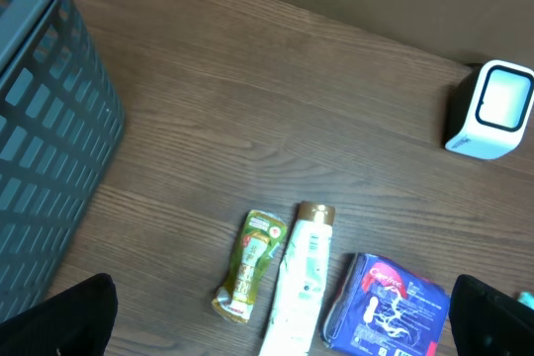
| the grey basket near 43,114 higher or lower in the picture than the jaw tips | higher |
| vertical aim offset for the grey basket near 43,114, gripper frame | 0.3 inches up |
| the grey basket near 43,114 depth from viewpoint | 10.0 inches |
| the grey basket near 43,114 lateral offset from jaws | 7.4 inches left |
